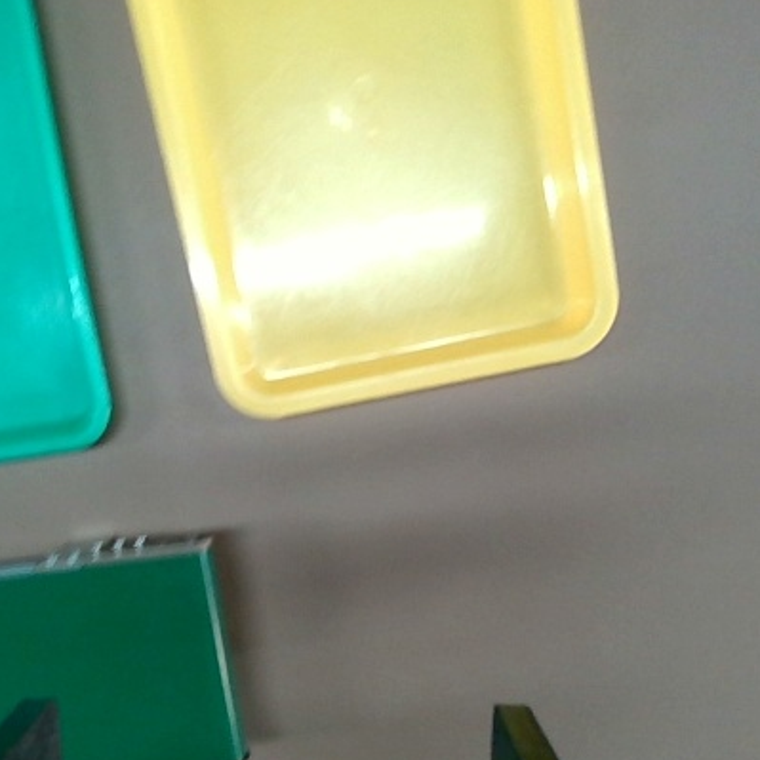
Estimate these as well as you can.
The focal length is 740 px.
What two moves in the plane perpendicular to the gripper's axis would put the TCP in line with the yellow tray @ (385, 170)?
49 mm to the right and 209 mm up
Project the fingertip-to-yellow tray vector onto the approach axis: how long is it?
349 mm
